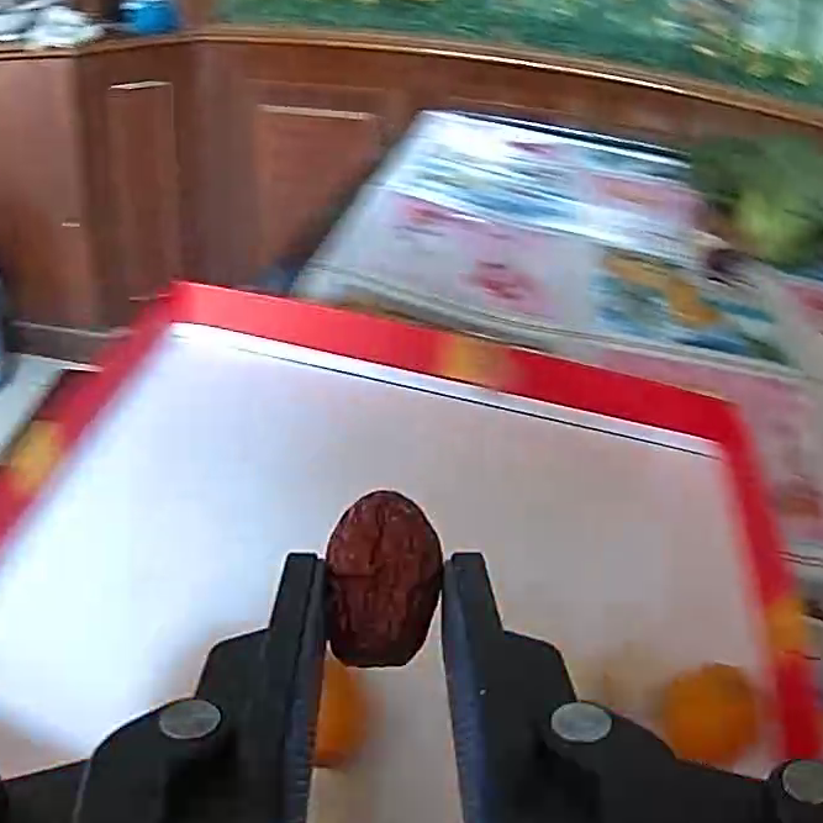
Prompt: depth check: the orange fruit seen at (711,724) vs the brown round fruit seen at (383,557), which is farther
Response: The orange fruit lies farther out.

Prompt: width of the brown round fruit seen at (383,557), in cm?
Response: About 1.7 cm, judging by the image.

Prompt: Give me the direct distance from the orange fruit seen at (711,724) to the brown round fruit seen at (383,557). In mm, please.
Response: Straight line: 129 mm.

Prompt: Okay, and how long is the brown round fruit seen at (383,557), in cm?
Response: About 2.7 cm.

